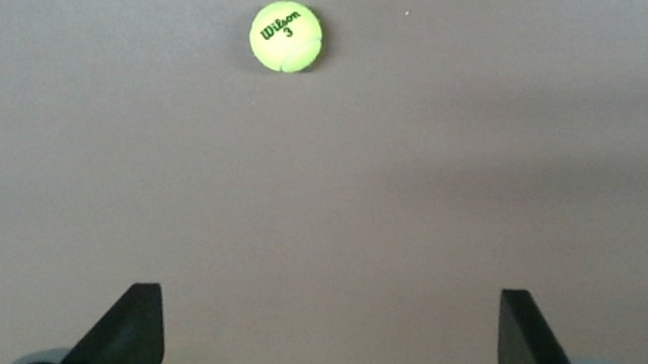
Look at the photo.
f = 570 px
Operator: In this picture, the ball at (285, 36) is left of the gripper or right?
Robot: left
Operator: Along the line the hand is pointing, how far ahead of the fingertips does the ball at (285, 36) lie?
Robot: approximately 37.5 cm
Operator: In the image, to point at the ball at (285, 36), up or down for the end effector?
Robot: up
